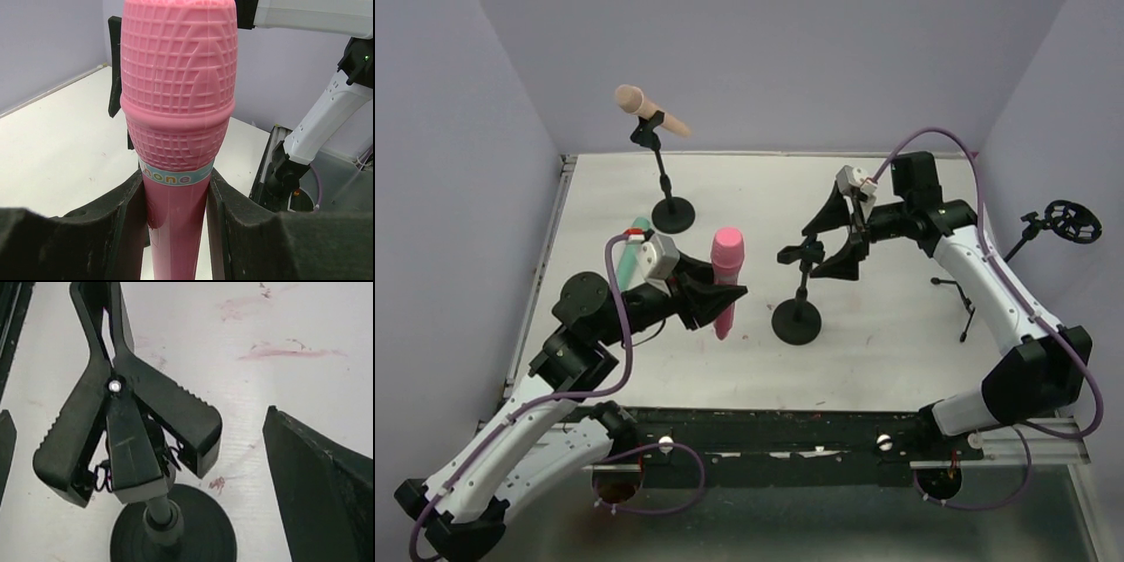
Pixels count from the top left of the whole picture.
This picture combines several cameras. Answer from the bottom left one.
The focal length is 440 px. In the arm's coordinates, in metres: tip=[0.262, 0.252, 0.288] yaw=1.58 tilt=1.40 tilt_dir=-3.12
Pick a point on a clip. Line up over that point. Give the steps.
Clip: at (121, 413)
Where the gripper would land: (138, 423)
Error right in the picture ≈ -0.002 m
Error up in the picture ≈ -0.008 m (as if seen from straight overhead; perspective puts the point's pixel above the landing spot)
Picture right, in the arm's axes = (cos(yaw), sin(yaw)) = (cos(1.58), sin(1.58)) = (-0.009, 1.000)
Picture up, in the arm's axes = (-sin(yaw), cos(yaw)) = (-1.000, -0.009)
Move = error right × picture right + error up × picture up = -0.002 × (-0.009, 1.000) + (-0.008) × (-1.000, -0.009) = (0.008, -0.002) m
Goal = tip + move = (0.262, 0.252) + (0.008, -0.002) = (0.270, 0.250) m
Distance to move = √(0.008² + (-0.002)²) = 0.008 m
Lined up before moving (within 0.02 m)? 0.008 < 0.02, so yes
